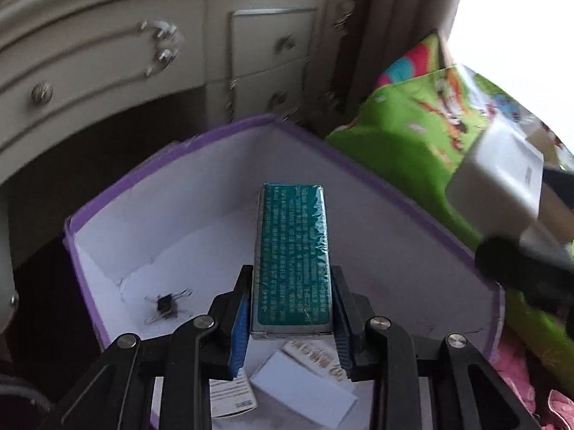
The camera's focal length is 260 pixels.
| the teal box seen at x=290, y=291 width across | 3.2 centimeters |
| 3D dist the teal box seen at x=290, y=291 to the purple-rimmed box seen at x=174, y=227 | 22.2 centimeters |
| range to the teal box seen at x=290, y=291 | 10.2 centimeters |
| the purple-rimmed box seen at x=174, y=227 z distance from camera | 28.0 centimeters |
